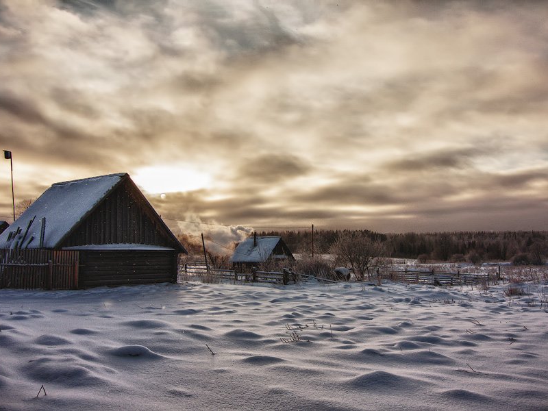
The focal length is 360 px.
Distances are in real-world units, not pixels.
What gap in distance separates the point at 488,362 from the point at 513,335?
7.98 feet

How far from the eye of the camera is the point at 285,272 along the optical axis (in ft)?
69.4

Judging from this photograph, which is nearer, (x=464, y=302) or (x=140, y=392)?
(x=140, y=392)

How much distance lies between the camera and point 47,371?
4.01 meters

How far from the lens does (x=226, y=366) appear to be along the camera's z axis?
15.1 ft

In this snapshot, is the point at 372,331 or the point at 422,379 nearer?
the point at 422,379

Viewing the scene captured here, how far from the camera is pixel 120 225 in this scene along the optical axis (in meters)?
18.2

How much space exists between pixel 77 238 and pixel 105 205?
81.4 inches

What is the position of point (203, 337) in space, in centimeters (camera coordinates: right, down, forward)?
(-118, 223, 612)

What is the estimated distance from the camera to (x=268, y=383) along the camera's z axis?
3991 millimetres

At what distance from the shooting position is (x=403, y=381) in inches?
162

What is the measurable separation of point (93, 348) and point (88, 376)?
4.49ft

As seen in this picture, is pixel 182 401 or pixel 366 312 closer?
pixel 182 401

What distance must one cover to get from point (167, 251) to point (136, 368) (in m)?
15.9

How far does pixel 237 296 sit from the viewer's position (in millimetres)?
12914

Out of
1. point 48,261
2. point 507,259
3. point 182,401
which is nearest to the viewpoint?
point 182,401

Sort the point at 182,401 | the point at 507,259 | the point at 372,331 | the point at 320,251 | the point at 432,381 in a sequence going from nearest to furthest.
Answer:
the point at 182,401
the point at 432,381
the point at 372,331
the point at 320,251
the point at 507,259

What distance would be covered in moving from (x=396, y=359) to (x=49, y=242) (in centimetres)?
1641

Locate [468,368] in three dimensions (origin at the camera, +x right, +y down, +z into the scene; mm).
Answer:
(2562, 2159, 4748)

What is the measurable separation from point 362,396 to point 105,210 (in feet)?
55.4

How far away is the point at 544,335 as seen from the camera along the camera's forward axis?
22.4ft

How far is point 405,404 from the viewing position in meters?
3.51

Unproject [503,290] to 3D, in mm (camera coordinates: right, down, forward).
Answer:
(11921, 4453, 18715)
